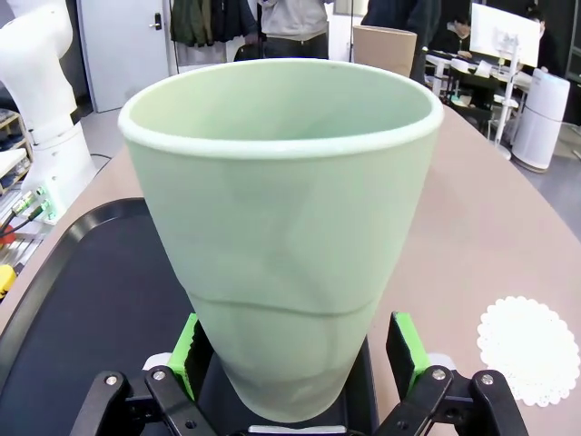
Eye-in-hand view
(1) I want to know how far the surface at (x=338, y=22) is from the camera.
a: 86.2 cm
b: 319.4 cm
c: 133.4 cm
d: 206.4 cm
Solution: b: 319.4 cm
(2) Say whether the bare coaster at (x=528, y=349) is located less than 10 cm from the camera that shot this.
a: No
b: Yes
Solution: a: No
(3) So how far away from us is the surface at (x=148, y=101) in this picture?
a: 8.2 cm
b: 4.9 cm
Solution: a: 8.2 cm
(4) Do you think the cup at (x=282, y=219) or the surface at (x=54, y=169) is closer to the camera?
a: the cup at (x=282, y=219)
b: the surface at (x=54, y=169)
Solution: a: the cup at (x=282, y=219)
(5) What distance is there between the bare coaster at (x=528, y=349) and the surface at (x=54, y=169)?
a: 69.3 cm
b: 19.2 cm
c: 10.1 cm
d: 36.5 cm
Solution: a: 69.3 cm
